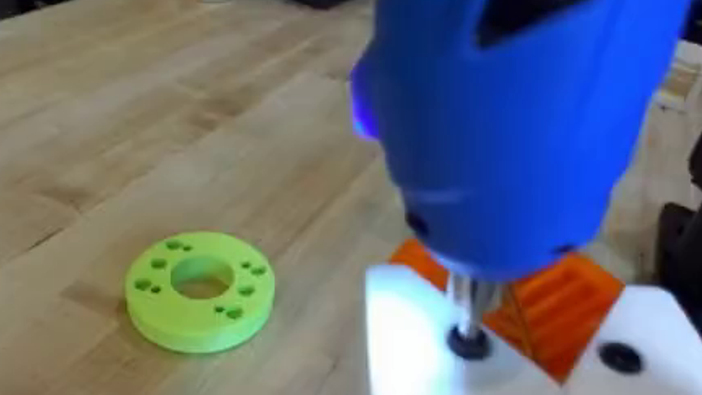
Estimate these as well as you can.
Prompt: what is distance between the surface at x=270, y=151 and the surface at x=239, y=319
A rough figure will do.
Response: Around 215 mm.

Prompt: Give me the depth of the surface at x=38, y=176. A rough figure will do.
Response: Around 442 mm.

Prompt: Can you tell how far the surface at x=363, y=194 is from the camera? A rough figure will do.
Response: Around 492 mm.

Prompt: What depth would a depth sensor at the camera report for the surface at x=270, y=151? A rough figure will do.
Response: Around 522 mm.

